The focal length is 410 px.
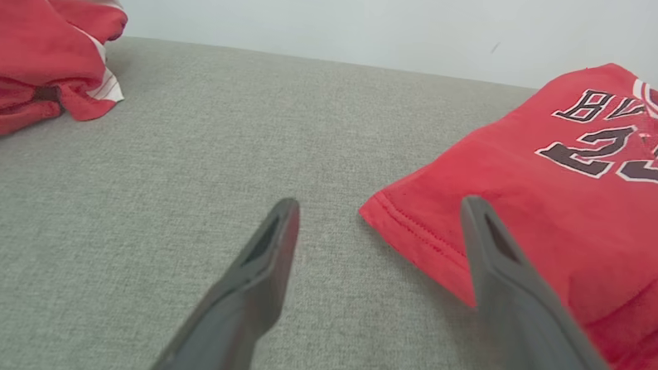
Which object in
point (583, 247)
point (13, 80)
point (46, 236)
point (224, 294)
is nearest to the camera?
point (224, 294)

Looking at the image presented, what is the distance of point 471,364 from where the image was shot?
16.9 centimetres

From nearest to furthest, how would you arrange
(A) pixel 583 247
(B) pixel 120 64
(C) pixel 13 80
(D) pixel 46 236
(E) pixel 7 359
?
(A) pixel 583 247, (E) pixel 7 359, (D) pixel 46 236, (C) pixel 13 80, (B) pixel 120 64

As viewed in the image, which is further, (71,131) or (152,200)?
(71,131)

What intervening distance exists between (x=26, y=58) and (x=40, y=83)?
0.64 inches

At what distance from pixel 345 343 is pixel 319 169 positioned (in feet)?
0.391

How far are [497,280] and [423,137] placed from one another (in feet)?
0.775

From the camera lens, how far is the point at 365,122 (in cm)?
31.6

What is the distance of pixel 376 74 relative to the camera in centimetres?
41.6

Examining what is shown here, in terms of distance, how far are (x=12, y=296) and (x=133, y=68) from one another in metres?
0.240

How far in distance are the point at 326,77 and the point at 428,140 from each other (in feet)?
0.455

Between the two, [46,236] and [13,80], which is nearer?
[46,236]

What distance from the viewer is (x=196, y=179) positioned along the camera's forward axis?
0.247 m

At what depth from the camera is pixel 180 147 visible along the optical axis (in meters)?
0.271

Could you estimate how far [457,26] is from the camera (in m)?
0.581

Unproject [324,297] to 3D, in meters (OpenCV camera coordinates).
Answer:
(-0.001, 0.054, 0.190)

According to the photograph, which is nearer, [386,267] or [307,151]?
[386,267]

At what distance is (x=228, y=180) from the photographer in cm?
24.7

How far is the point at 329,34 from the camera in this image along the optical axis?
23.68 inches

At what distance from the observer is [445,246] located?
0.589 feet

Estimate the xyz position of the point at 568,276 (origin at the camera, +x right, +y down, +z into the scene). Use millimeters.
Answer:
(91, 35, 139)

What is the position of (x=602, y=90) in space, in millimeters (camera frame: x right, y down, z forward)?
(256, -89, 344)
